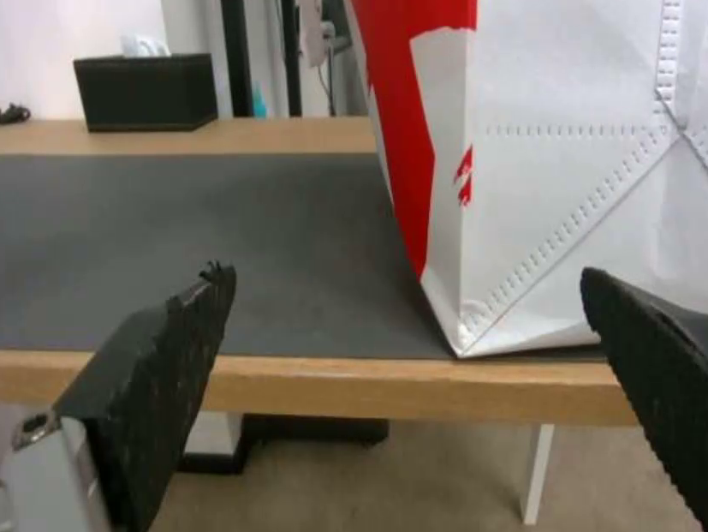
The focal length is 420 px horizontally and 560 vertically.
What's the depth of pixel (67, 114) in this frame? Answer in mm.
Roughly 930 millimeters.
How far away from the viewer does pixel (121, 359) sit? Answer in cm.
Somewhere near 8.6 centimeters.
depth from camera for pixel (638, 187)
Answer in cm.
Depth: 22.4 centimeters.
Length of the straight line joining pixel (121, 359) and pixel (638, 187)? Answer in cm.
Roughly 25.3 centimeters in a straight line.
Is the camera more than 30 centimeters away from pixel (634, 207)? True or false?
False.
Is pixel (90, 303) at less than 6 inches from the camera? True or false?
False.
